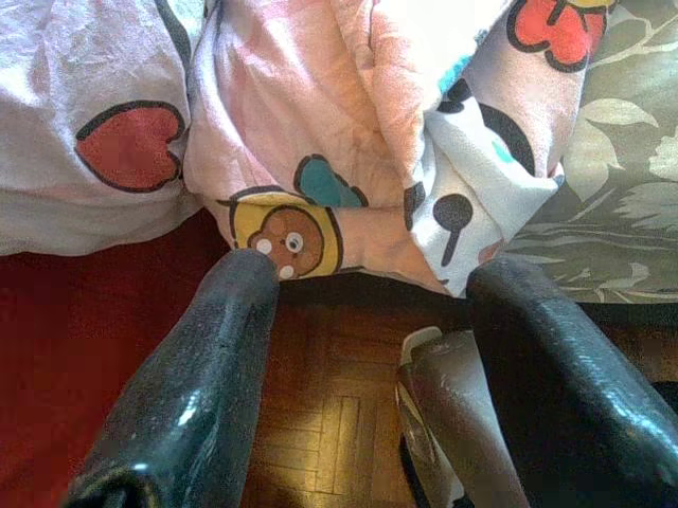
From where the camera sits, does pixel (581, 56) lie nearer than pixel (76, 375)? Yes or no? Yes.
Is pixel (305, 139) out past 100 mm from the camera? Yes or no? Yes.
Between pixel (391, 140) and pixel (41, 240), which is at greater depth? Pixel (41, 240).
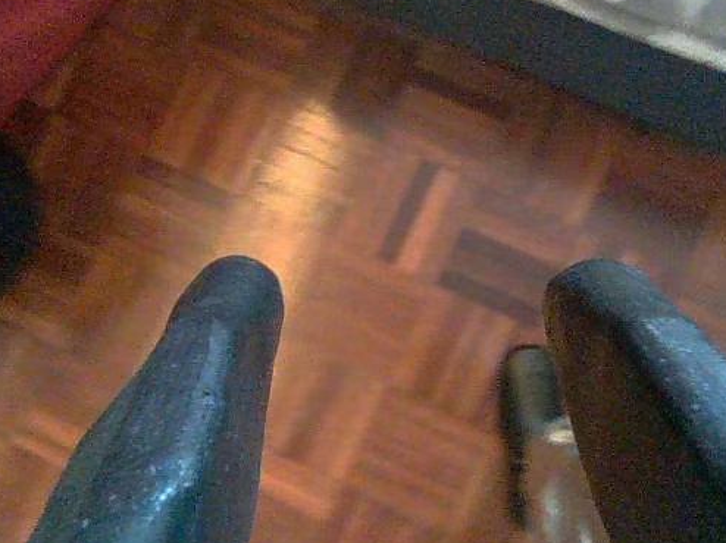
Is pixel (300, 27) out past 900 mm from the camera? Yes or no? No.
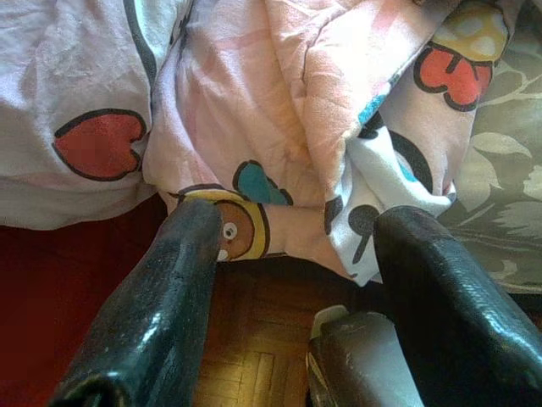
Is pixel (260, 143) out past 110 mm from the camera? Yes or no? Yes.
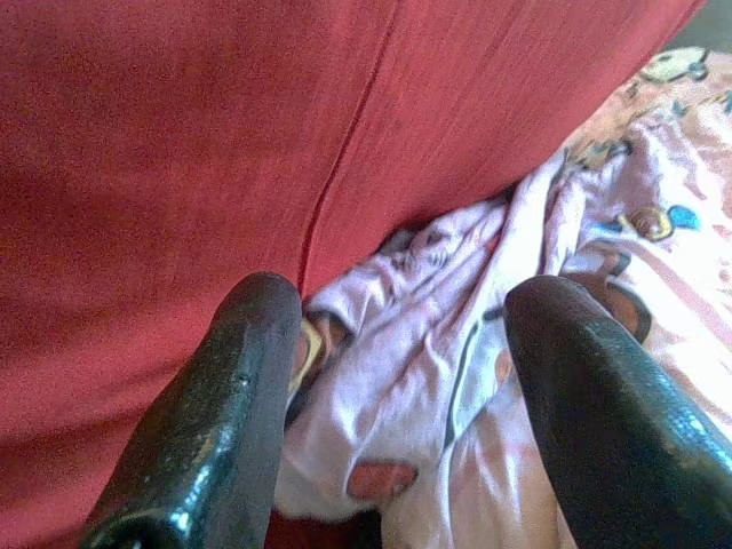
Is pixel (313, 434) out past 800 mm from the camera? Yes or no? No.
